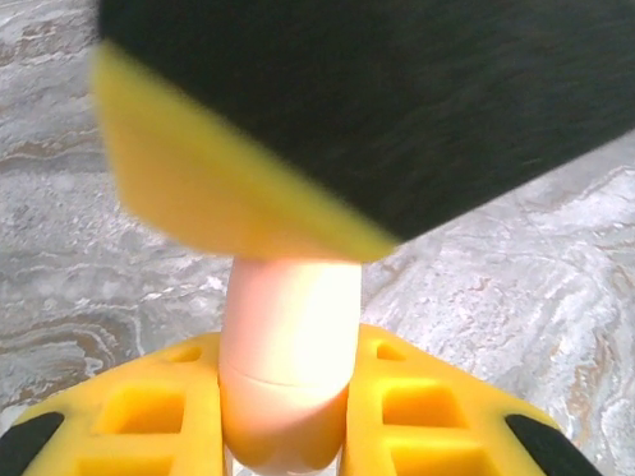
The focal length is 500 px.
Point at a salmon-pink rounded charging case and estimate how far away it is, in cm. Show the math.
Pixel: (288, 378)
Endpoints: (218, 365), (351, 373)
Apparent size = √((351 - 218)² + (373 - 365)²) = 133 px
Physical size ≈ 1.9 cm
Distance = focal length × physical size / apparent size = 500 × 1.9 / 133 = 7.1 cm
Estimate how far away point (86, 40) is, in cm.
36.2
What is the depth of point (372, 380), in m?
0.070
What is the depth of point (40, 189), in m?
0.281
